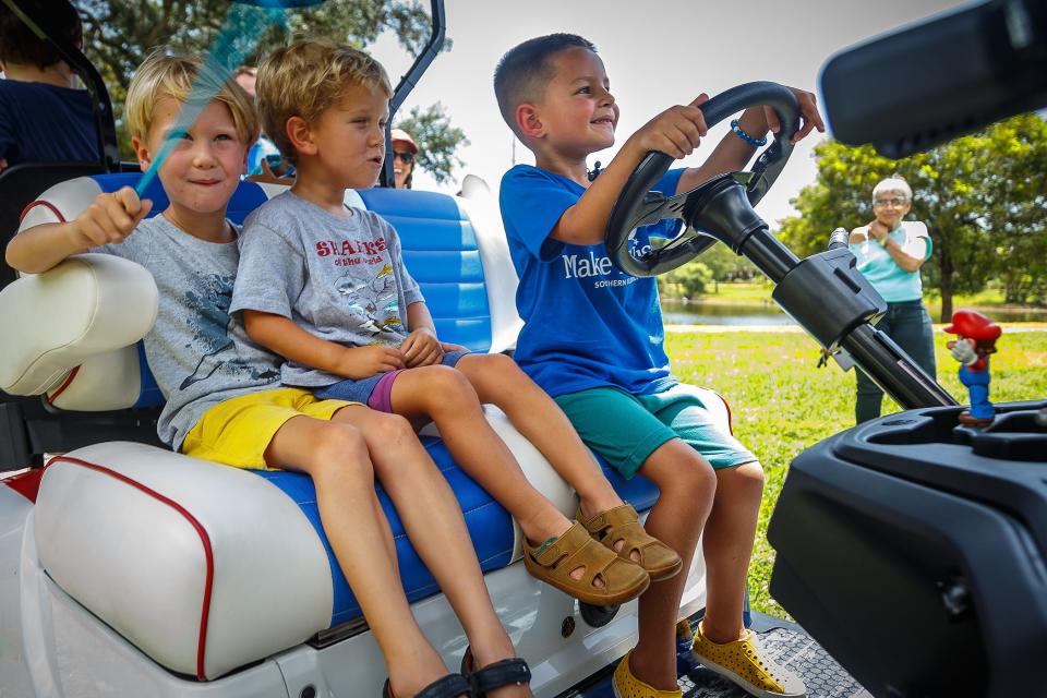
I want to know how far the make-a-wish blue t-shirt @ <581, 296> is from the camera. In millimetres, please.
Roughly 1838 mm from the viewpoint.
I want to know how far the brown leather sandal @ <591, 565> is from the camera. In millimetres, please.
Roughly 1468 mm from the viewpoint.
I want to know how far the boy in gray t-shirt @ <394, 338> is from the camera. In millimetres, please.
Roughly 1827 mm from the viewpoint.
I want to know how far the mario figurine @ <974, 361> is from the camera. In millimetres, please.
Roughly 1081 mm from the viewpoint.
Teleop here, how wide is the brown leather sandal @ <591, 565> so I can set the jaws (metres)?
Just about 0.073 m.
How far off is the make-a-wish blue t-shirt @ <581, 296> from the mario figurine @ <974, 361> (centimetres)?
approx 82.2 cm
